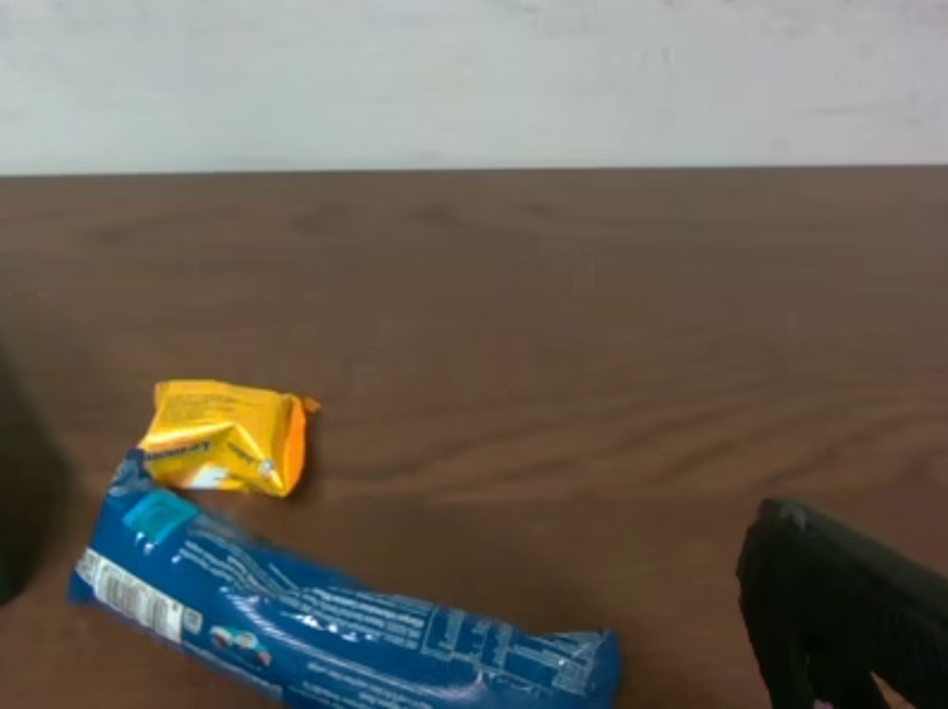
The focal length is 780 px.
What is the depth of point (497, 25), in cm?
56.7
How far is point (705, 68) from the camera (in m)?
0.589
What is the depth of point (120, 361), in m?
0.400
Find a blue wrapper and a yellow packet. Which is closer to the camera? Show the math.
Blue wrapper: pixel (333, 645), depth ≈ 22.5 cm
Yellow packet: pixel (220, 442), depth ≈ 31.1 cm
Comparison: 22.5 < 31.1
Closer to the camera: blue wrapper
